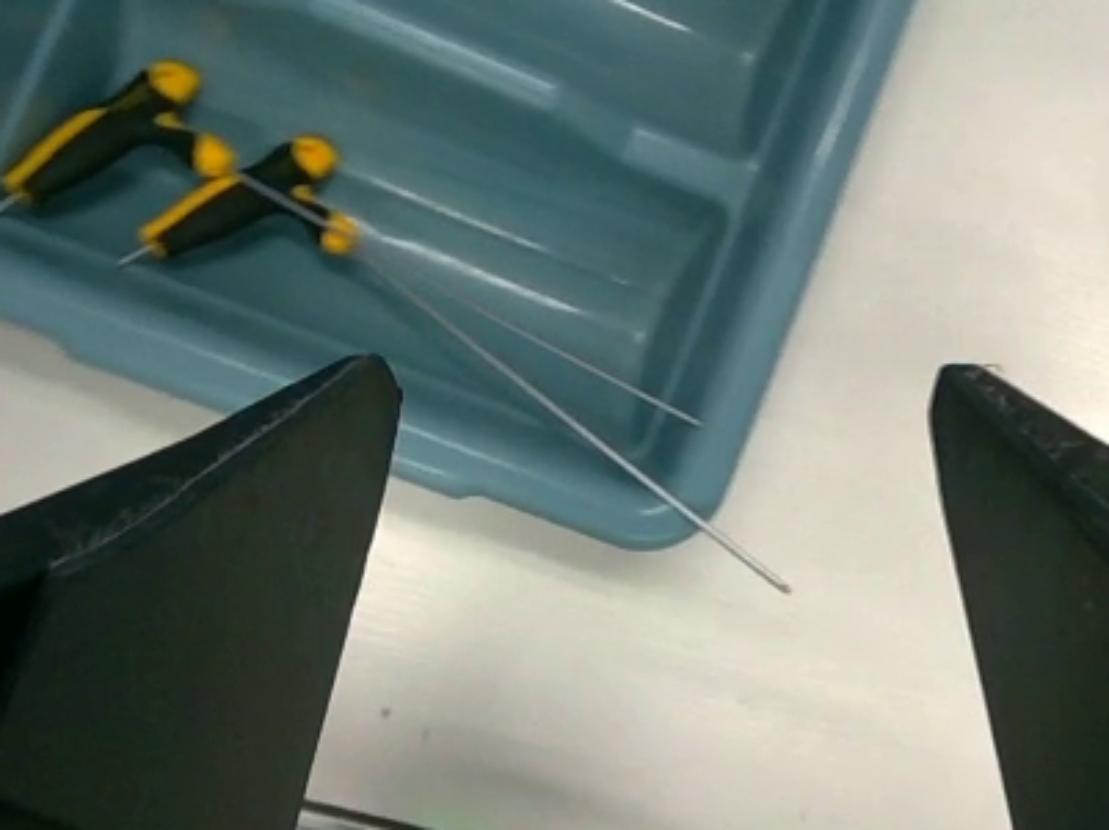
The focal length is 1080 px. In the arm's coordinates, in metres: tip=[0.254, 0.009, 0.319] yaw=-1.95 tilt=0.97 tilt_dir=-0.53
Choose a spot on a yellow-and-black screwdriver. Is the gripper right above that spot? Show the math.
Yellow-and-black screwdriver: at (142, 117)
Where the gripper would land: (534, 352)
Gap right in the picture ≈ -0.145 m
Gap up in the picture ≈ 0.085 m
Picture right, in the arm's axes = (cos(yaw), sin(yaw)) = (cos(-1.95), sin(-1.95)) = (-0.370, -0.929)
Picture up, in the arm's axes = (-sin(yaw), cos(yaw)) = (0.929, -0.370)
Move = gap right × picture right + gap up × picture up = -0.145 × (-0.370, -0.929) + 0.085 × (0.929, -0.370) = (0.133, 0.103) m
Goal = tip + move = (0.254, 0.009) + (0.133, 0.103) = (0.387, 0.112) m
Distance to move = √(0.133² + 0.103²) = 0.168 m
Lined up (within 0.02 m)? 0.168 ≥ 0.02, so no
